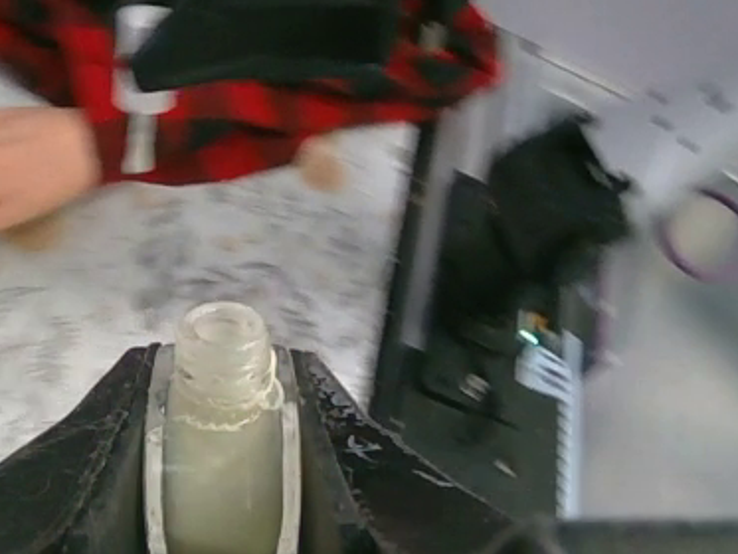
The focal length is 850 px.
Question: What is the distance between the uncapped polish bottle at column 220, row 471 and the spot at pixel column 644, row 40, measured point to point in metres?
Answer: The vector from the uncapped polish bottle at column 220, row 471 to the spot at pixel column 644, row 40 has a length of 0.794 m.

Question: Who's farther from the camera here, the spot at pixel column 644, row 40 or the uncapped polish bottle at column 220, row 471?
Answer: Of the spot at pixel column 644, row 40 and the uncapped polish bottle at column 220, row 471, the more distant from the viewpoint is the spot at pixel column 644, row 40.

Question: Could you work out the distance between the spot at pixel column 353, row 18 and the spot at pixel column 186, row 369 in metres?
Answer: The distance of the spot at pixel column 353, row 18 from the spot at pixel column 186, row 369 is about 0.175 m.

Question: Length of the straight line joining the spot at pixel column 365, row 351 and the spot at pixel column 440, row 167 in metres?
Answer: The 3D distance between the spot at pixel column 365, row 351 and the spot at pixel column 440, row 167 comes to 0.193 m.

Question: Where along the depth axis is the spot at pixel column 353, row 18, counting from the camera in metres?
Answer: The distance from the camera to the spot at pixel column 353, row 18 comes out to 0.260 m.

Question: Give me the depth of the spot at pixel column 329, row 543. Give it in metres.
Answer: Measured from the camera, the spot at pixel column 329, row 543 is 0.082 m away.

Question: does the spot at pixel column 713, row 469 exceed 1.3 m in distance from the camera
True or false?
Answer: False.

